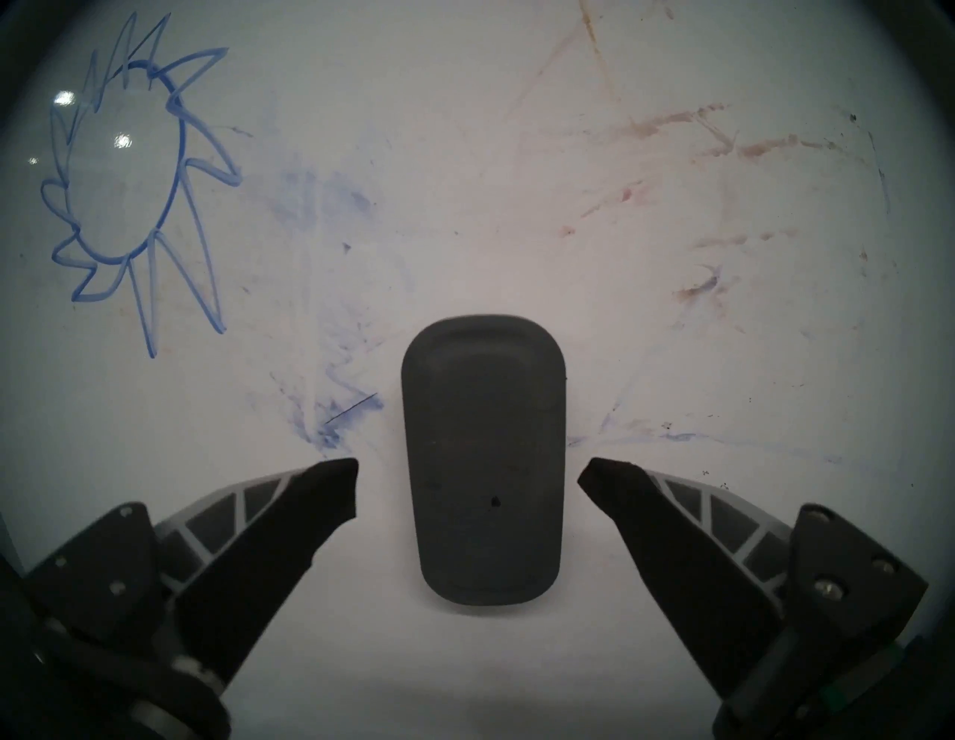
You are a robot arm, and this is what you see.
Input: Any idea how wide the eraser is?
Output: approx. 5.9 centimeters
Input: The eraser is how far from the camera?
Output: approx. 13.2 centimeters
